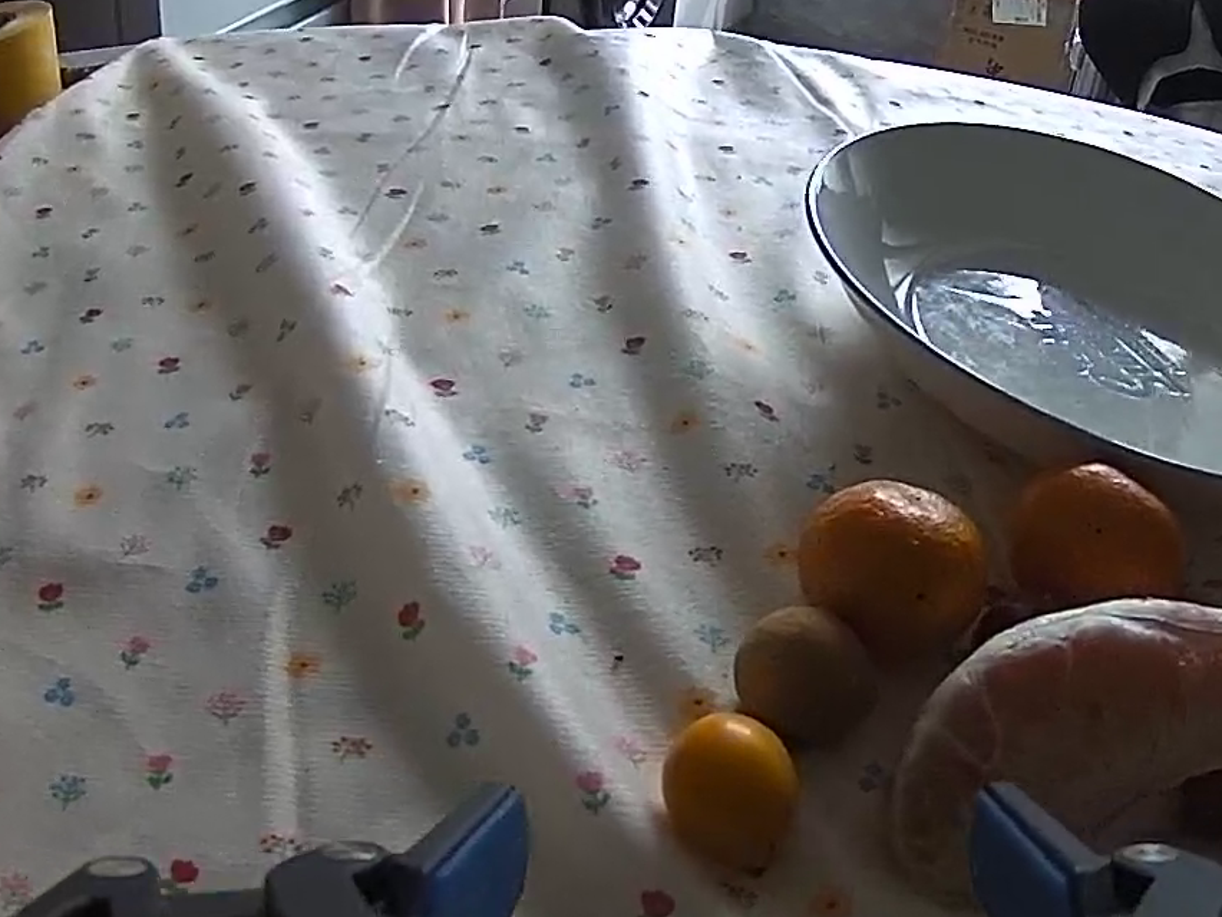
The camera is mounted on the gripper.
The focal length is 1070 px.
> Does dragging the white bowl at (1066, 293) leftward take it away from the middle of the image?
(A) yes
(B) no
(B)
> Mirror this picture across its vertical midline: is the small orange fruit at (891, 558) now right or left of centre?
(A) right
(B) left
(B)
